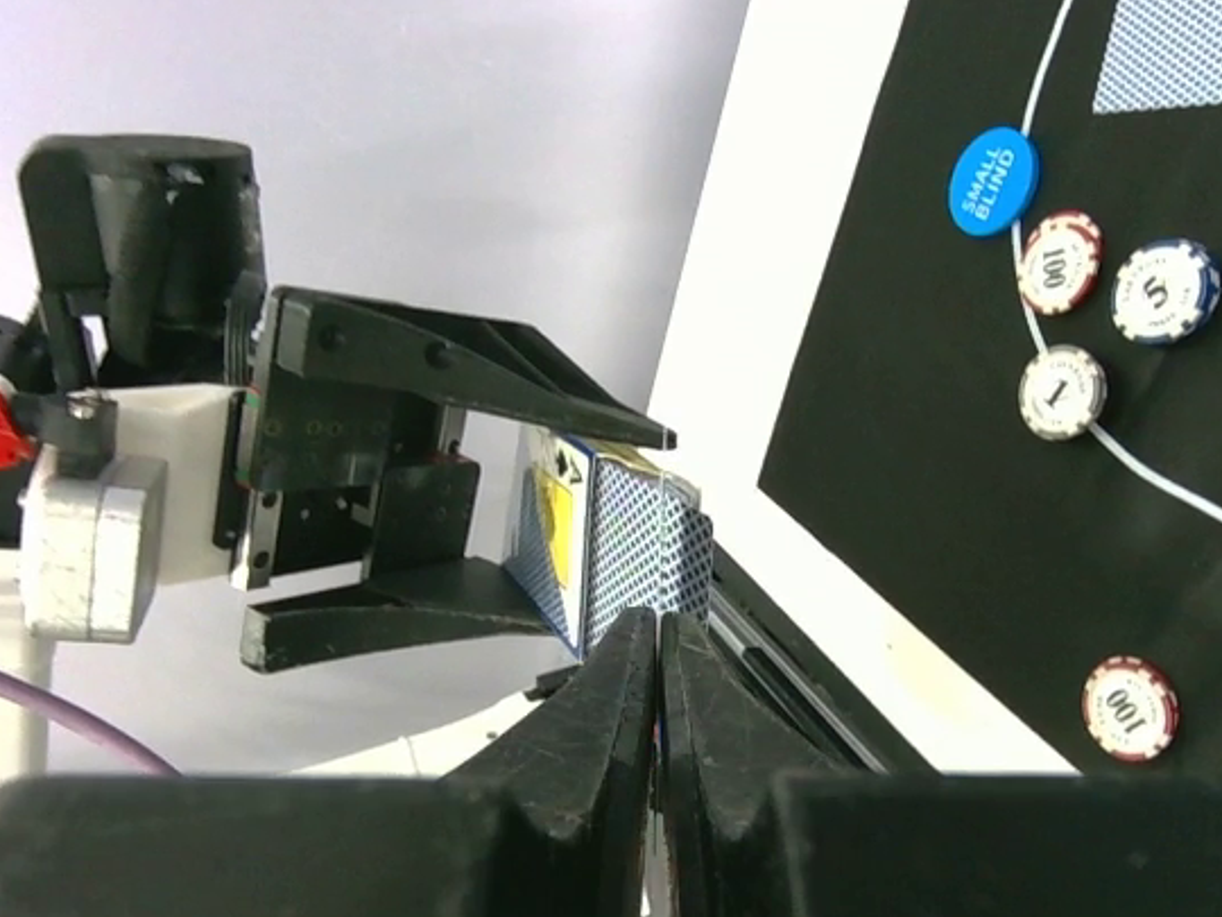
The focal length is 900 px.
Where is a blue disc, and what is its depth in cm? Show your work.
Location: (987, 177)
Edges: (992, 127), (992, 234)
Span in the image = 234 - 127 = 107 px
Actual span: about 5.2 cm
Distance = focal length * actual span / span in the image = 900 * 5.2 / 107 = 43.7 cm
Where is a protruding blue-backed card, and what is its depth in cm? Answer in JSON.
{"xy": [648, 569], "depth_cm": 23.0}
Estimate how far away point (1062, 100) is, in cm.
40.0
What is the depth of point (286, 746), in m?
0.784
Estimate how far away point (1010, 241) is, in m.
0.426
